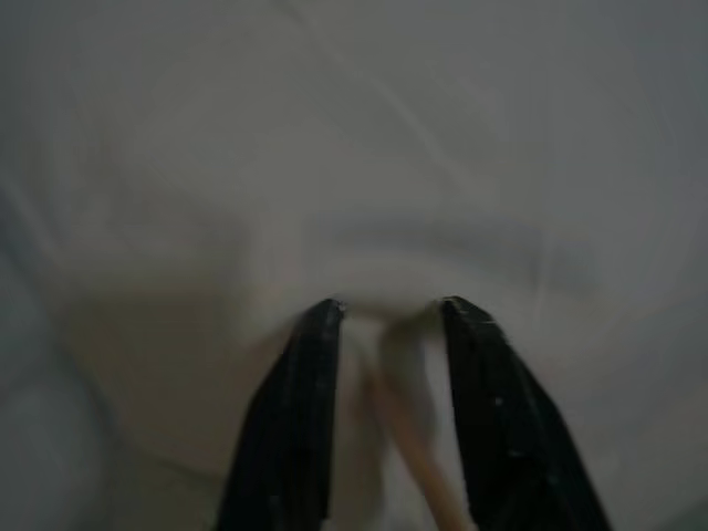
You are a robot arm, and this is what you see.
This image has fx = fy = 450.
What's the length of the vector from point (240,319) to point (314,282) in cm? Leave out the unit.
2

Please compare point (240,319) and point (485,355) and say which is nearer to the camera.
point (485,355)

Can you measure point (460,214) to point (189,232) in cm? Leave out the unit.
6

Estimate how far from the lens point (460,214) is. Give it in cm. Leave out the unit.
11

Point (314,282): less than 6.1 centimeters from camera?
no

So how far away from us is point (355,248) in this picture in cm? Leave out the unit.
11

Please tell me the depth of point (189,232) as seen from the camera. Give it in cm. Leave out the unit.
11

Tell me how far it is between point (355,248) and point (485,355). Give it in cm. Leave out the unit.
4

